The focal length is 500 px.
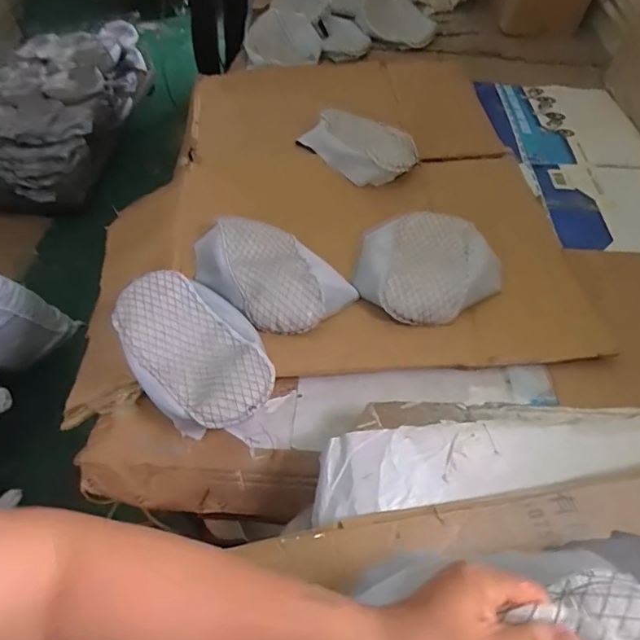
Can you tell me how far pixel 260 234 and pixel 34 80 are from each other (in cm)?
180.5

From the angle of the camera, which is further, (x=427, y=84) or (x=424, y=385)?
(x=427, y=84)

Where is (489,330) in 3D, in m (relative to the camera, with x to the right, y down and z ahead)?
(0.299, 0.019, 0.895)

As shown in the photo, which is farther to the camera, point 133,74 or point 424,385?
point 133,74

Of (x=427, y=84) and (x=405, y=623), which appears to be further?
(x=427, y=84)

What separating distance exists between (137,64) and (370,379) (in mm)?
2393

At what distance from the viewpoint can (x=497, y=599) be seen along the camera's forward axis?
1.060 feet

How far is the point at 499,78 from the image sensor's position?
5.253ft

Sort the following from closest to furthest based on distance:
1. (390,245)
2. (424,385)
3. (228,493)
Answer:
(228,493) < (424,385) < (390,245)

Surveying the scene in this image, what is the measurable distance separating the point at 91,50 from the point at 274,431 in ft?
7.556

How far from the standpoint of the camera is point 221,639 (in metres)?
0.310

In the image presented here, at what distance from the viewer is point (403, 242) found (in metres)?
0.975

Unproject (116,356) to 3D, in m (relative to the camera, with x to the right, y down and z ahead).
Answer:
(-0.415, 0.074, 1.015)

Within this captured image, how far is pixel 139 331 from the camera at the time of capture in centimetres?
82.3

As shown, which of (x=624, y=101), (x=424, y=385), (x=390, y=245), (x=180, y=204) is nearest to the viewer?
(x=424, y=385)

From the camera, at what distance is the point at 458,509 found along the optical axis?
2.018 ft

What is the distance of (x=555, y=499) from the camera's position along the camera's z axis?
0.614 metres

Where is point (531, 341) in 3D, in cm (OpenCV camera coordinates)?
(37.0, 3.8, 89.1)

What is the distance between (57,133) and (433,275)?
5.870 ft

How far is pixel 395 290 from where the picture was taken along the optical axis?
0.903 meters

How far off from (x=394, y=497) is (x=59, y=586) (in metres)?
0.433

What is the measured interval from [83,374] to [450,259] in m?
0.741

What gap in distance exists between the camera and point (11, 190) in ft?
6.541
